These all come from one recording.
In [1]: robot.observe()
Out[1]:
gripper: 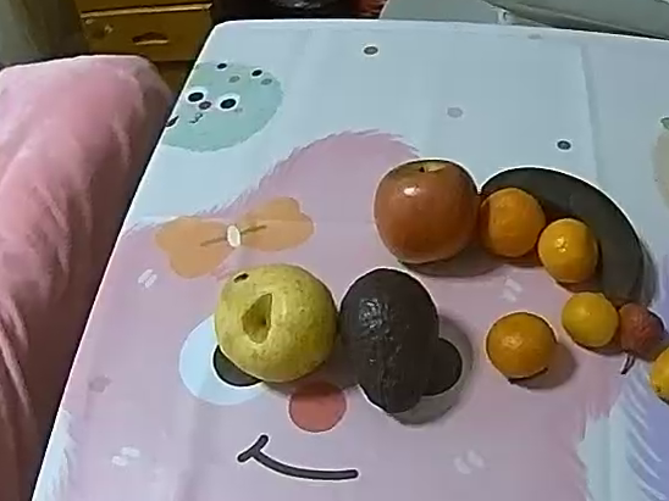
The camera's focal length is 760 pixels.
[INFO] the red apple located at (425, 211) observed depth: 45.1 cm
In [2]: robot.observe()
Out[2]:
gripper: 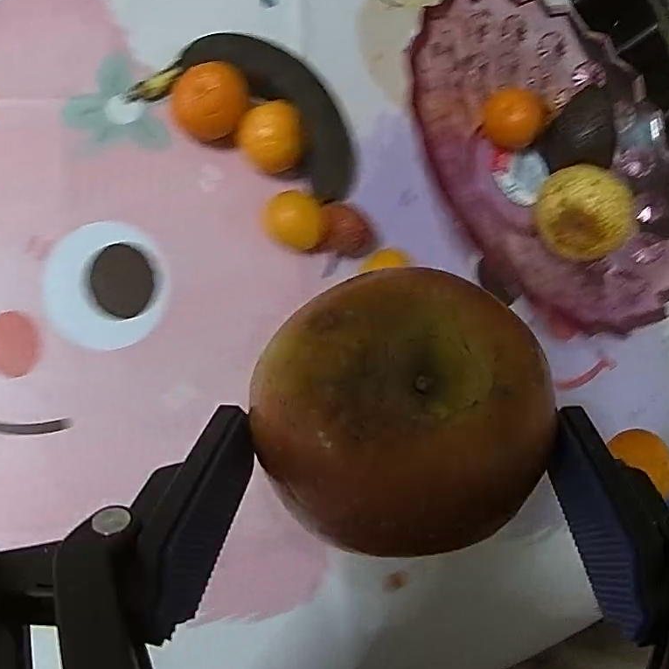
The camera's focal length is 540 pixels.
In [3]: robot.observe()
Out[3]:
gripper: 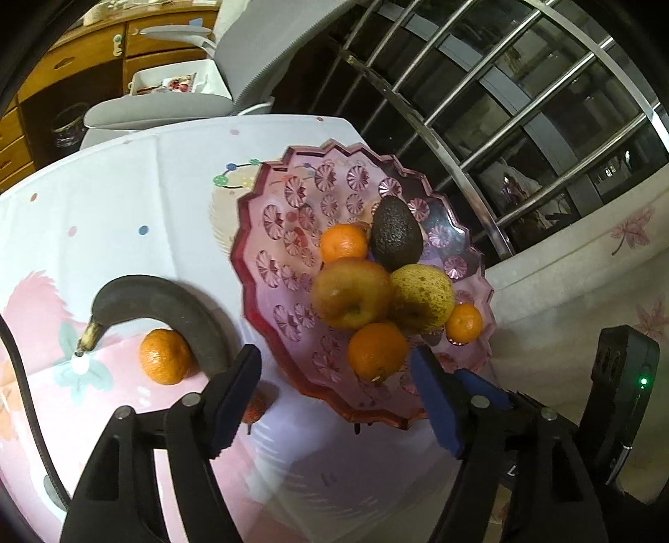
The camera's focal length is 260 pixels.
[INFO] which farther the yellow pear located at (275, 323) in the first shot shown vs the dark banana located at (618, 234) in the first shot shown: The dark banana
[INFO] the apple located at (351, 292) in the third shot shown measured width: 6.2 cm
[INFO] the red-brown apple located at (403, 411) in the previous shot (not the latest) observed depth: 9.2 cm
